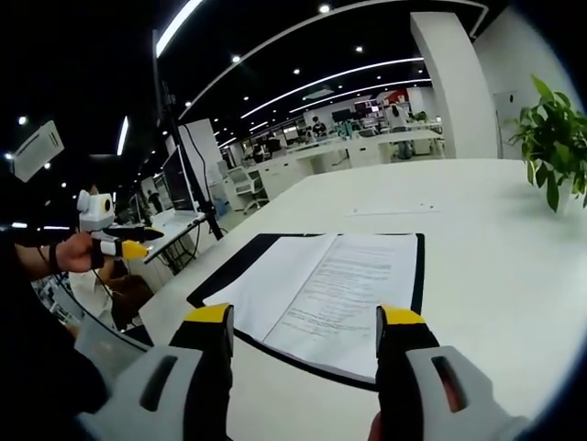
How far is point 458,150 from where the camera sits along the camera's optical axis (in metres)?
1.778

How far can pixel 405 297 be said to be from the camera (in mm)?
238

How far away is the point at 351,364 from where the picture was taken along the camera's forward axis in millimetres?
170

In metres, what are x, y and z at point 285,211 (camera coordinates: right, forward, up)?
(-0.058, 0.756, 0.053)

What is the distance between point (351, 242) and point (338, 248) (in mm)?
33

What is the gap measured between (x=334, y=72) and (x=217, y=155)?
3.749m

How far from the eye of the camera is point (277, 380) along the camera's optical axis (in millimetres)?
190

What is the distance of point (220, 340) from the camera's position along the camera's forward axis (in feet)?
0.226

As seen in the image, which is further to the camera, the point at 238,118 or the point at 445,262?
the point at 238,118

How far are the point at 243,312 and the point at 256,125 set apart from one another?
6170 millimetres

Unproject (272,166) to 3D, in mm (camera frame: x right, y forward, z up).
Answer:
(-427, 2874, 900)

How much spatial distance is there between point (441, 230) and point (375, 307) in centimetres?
25.0

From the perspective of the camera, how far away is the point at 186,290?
0.447 metres

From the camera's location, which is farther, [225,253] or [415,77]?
[415,77]

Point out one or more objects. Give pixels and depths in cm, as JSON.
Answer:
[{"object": "printed page", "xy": [353, 290], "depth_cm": 28.7}]

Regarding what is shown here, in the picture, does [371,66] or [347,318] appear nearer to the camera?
[347,318]

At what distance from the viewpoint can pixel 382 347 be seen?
0.072 meters

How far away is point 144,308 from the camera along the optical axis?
414 millimetres
